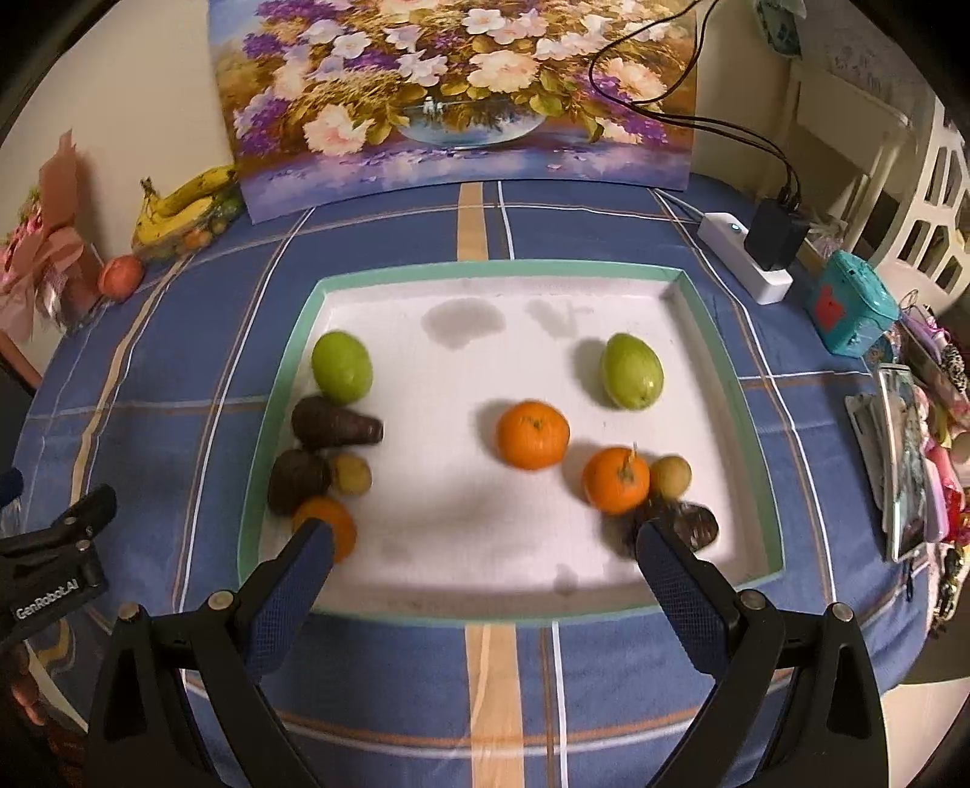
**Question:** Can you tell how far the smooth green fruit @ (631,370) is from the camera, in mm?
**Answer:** Somewhere near 199 mm.

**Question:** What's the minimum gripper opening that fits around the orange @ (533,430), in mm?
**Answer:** I'd put it at 38 mm.

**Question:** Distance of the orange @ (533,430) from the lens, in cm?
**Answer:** I'd say 18.5 cm.

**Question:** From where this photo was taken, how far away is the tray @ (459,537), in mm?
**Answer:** Depth: 192 mm.

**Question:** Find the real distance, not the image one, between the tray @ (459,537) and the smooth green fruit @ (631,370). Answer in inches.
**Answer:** Best guess: 5.2 in.

